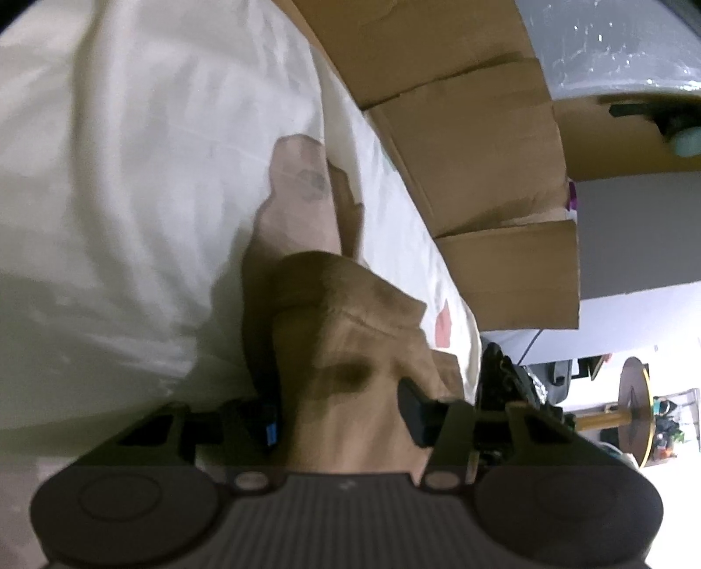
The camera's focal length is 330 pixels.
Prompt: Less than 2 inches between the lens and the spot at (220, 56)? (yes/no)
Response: No.

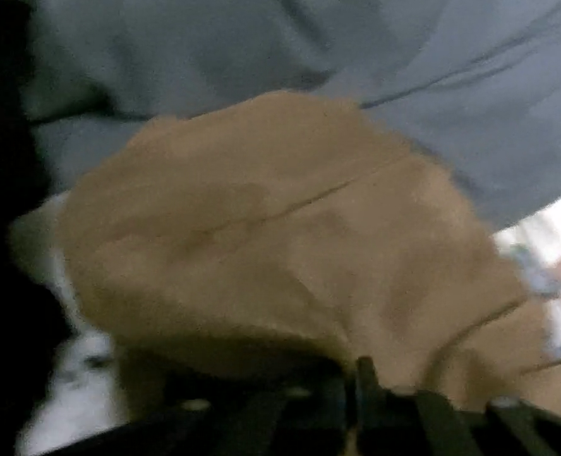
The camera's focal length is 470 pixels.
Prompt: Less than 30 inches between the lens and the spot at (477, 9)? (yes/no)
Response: Yes.

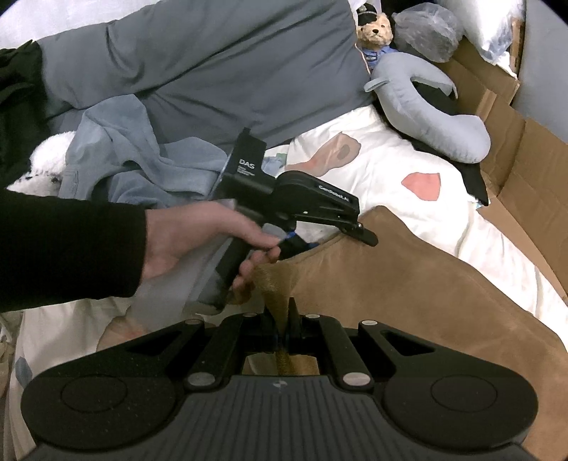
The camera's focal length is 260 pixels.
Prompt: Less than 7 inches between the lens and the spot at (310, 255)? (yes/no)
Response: No.

